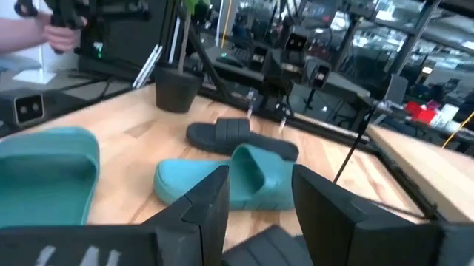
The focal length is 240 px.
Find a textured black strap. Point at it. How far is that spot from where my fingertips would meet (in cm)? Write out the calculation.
Where the fingertips would meet: pixel (265, 174), depth ~ 10.9 cm
Textured black strap: pixel (232, 128), depth ~ 47.8 cm
Forward = object depth - fingertip depth = 47.8 - 10.9 = 36.9 cm
Right of the fingertips ~ -2.8 cm
Down from the fingertips ~ -2.9 cm
Straight-line distance = sqrt(forward**2 + right**2 + down**2) = sqrt(36.9**2 + (-2.8)**2 + (-2.9)**2) = 37.1 cm
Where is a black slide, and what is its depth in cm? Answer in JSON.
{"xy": [218, 137], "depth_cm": 46.0}
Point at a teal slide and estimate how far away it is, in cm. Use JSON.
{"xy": [49, 165], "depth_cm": 28.5}
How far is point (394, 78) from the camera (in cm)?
335.7
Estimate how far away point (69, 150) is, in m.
0.247
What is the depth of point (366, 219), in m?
0.060
